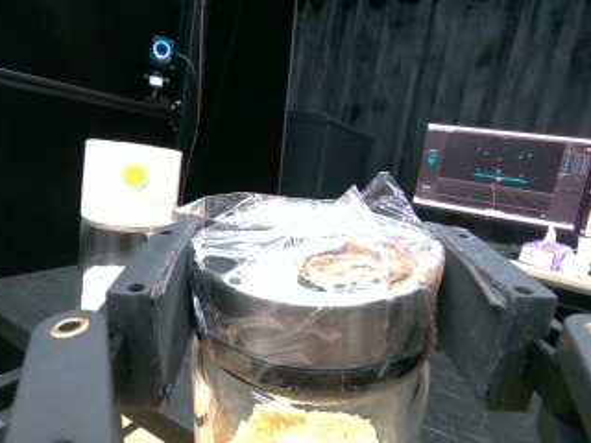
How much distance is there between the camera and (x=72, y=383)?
5.1 centimetres

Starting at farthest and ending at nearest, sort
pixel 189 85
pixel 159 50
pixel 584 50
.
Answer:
1. pixel 584 50
2. pixel 189 85
3. pixel 159 50

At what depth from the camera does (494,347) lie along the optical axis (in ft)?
0.236

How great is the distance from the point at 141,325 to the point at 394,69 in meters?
2.227

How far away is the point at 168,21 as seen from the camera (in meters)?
1.393

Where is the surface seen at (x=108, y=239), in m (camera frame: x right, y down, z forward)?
(-0.114, 0.011, 0.238)

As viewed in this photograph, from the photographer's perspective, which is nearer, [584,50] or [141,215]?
[141,215]

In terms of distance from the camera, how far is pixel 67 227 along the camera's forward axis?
1.211m

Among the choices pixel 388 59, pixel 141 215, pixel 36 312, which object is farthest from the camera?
pixel 388 59

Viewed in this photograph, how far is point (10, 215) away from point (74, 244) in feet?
0.736

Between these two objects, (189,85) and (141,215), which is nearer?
(141,215)

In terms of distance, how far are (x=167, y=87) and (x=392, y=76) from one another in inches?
47.26

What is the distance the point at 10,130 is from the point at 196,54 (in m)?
0.681

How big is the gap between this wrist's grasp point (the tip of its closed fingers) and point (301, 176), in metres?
1.502

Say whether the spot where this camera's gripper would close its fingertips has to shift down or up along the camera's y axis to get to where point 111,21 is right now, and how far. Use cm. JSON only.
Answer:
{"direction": "up", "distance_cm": 62.9}

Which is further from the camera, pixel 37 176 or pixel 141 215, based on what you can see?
pixel 37 176

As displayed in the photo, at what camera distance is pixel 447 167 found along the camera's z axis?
1.720 meters

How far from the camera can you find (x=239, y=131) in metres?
1.495

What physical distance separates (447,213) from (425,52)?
80.4 cm

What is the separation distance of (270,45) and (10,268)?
1104 millimetres

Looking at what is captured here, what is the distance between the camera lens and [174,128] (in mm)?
1465

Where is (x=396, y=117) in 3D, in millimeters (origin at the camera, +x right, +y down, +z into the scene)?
(512, -535, 2083)

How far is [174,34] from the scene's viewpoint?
56.16 inches

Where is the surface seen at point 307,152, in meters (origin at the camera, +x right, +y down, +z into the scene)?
(0.045, -0.273, 1.588)

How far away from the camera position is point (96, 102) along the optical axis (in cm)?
119.3

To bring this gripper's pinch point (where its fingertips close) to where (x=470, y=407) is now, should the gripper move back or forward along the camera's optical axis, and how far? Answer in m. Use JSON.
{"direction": "forward", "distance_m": 0.140}

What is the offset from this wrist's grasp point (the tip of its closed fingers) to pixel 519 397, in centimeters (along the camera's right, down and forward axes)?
(3.7, 2.5, -3.9)
